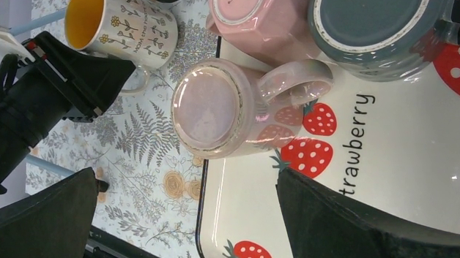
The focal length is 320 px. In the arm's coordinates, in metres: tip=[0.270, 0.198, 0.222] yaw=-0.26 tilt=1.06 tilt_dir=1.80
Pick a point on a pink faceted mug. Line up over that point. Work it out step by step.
Pink faceted mug: pixel (256, 3)
Going straight down, the gripper lands at: (328, 153)
Gap right in the picture ≈ -0.016 m
Gap up in the picture ≈ 0.117 m
Picture right, in the arm's axes = (cos(yaw), sin(yaw)) = (cos(-0.26), sin(-0.26)) = (0.966, -0.257)
Picture up, in the arm's axes = (-sin(yaw), cos(yaw)) = (0.257, 0.966)
Move = gap right × picture right + gap up × picture up = -0.016 × (0.966, -0.257) + 0.117 × (0.257, 0.966) = (0.015, 0.117) m
Goal = tip + move = (0.270, 0.198) + (0.015, 0.117) = (0.285, 0.315) m
Length of the move = √(0.015² + 0.117²) = 0.118 m
Lined up to begin with (within 0.02 m)? 0.118 ≥ 0.02, so no
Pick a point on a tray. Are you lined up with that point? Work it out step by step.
Tray: pixel (387, 175)
Going straight down, the gripper lands at: (328, 153)
Gap right in the picture ≈ 0.052 m
Gap up in the picture ≈ -0.019 m
Picture right, in the arm's axes = (cos(yaw), sin(yaw)) = (cos(-0.26), sin(-0.26)) = (0.966, -0.257)
Picture up, in the arm's axes = (-sin(yaw), cos(yaw)) = (0.257, 0.966)
Move = gap right × picture right + gap up × picture up = 0.052 × (0.966, -0.257) + (-0.019) × (0.257, 0.966) = (0.045, -0.032) m
Goal = tip + move = (0.270, 0.198) + (0.045, -0.032) = (0.315, 0.166) m
Length of the move = √(0.045² + (-0.032)²) = 0.055 m
Lined up (within 0.02 m)? 0.055 ≥ 0.02, so no
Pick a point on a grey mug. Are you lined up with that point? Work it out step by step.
Grey mug: pixel (381, 11)
Going straight down, the gripper lands at: (328, 153)
Gap right in the picture ≈ 0.062 m
Gap up in the picture ≈ 0.099 m
Picture right, in the arm's axes = (cos(yaw), sin(yaw)) = (cos(-0.26), sin(-0.26)) = (0.966, -0.257)
Picture up, in the arm's axes = (-sin(yaw), cos(yaw)) = (0.257, 0.966)
Move = gap right × picture right + gap up × picture up = 0.062 × (0.966, -0.257) + 0.099 × (0.257, 0.966) = (0.085, 0.080) m
Goal = tip + move = (0.270, 0.198) + (0.085, 0.080) = (0.355, 0.278) m
Length of the move = √(0.085² + 0.080²) = 0.117 m
Lined up (within 0.02 m)? 0.117 ≥ 0.02, so no
